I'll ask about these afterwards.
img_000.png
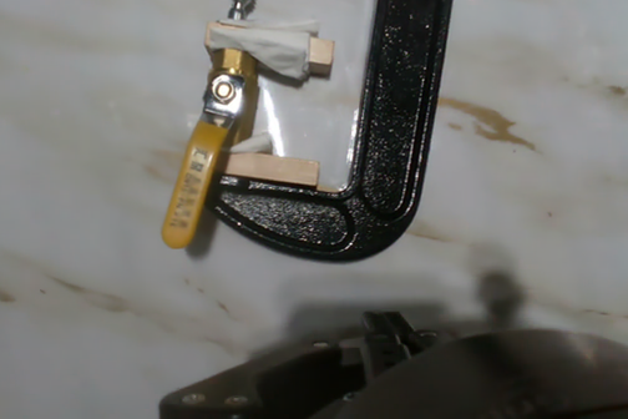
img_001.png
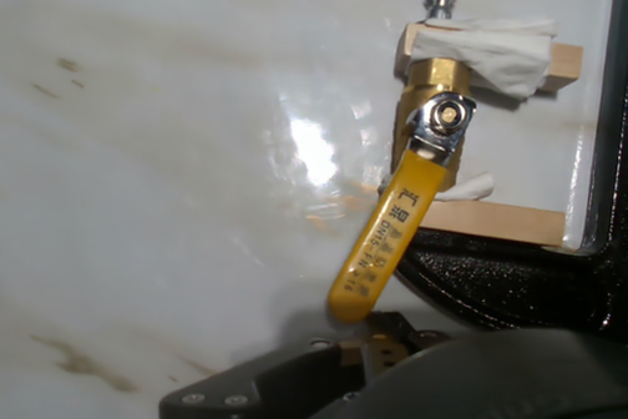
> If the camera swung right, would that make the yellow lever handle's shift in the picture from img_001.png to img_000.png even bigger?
yes
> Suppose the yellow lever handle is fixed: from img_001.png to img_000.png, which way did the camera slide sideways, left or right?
right
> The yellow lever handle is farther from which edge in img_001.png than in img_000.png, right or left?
left
